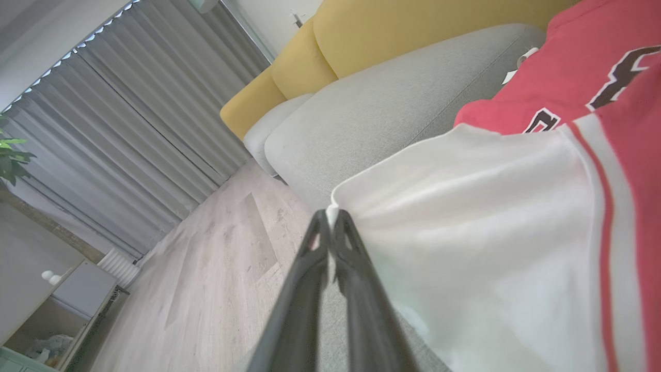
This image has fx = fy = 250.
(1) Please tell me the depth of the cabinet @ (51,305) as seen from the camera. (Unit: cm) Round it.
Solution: around 163 centimetres
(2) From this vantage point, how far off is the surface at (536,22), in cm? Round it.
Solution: around 51 centimetres
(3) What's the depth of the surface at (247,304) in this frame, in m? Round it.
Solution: around 0.97 metres
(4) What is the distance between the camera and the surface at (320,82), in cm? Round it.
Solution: around 157 centimetres
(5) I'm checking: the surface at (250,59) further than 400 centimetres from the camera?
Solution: no
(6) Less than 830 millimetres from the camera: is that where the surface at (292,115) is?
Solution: no
